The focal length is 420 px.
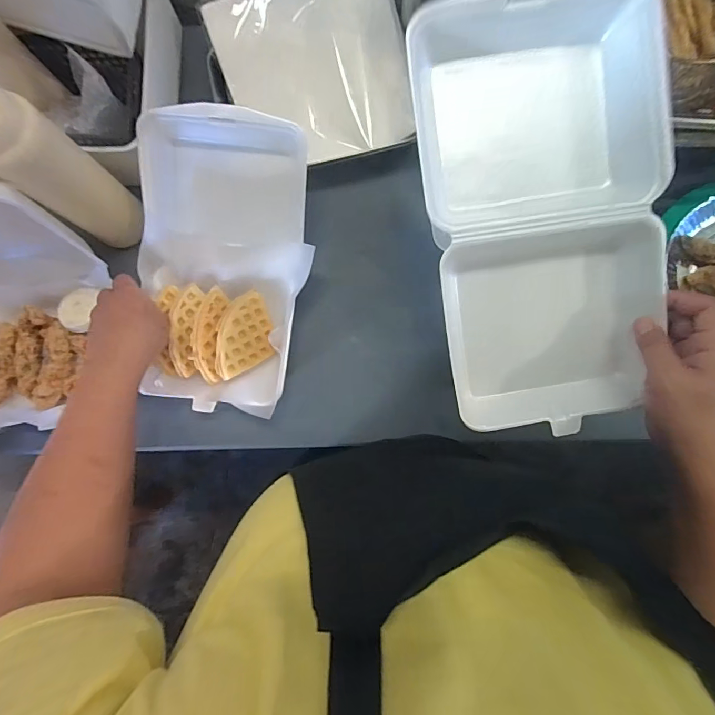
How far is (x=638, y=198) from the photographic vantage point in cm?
33.0

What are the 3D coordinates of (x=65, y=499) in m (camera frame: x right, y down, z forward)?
(-0.215, 0.104, 0.316)

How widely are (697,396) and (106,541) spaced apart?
0.455m

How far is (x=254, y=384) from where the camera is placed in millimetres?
514

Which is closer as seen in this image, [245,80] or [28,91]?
[28,91]

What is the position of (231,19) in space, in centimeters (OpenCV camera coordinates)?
(-16.0, -43.0, 51.9)

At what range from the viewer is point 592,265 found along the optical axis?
36.8 centimetres

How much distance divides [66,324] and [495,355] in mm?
501

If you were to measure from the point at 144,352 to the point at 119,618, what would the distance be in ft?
0.732

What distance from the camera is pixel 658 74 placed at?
30.5 centimetres

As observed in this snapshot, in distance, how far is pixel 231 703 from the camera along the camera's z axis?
0.176 m

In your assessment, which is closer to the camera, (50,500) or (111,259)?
(50,500)

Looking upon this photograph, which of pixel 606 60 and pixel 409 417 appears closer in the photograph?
pixel 606 60

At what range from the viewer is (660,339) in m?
0.333

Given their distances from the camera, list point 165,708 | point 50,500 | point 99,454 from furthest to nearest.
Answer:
point 99,454 > point 50,500 > point 165,708

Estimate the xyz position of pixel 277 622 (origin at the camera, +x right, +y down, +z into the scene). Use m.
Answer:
(-0.038, 0.124, 0.202)

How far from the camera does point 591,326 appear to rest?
0.383 metres

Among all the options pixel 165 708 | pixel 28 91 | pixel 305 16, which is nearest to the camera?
pixel 165 708

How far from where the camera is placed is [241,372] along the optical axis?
51.2cm

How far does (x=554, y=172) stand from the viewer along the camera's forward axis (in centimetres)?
35.2

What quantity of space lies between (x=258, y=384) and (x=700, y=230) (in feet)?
1.973

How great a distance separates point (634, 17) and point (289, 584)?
0.461m

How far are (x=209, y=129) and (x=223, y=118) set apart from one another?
0.87 inches
